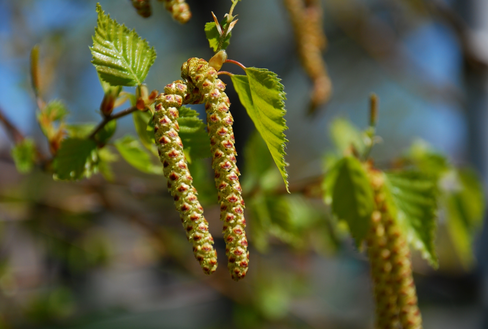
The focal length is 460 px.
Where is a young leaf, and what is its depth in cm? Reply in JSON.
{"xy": [266, 110], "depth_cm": 11.1}
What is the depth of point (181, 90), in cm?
10.2
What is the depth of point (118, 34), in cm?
11.5
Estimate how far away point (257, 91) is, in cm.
11.2
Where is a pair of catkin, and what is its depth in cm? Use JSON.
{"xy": [221, 165], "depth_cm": 10.0}
